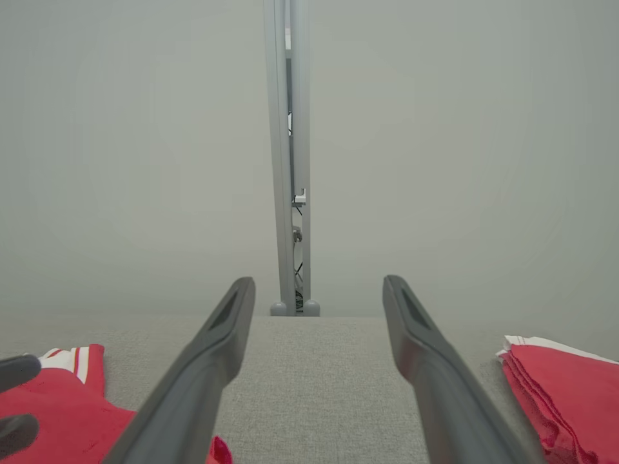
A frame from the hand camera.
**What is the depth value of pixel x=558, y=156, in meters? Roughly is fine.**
0.62 metres.

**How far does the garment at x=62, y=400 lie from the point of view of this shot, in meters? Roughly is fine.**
0.22 metres.

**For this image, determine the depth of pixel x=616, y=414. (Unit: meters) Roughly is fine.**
0.23 metres.

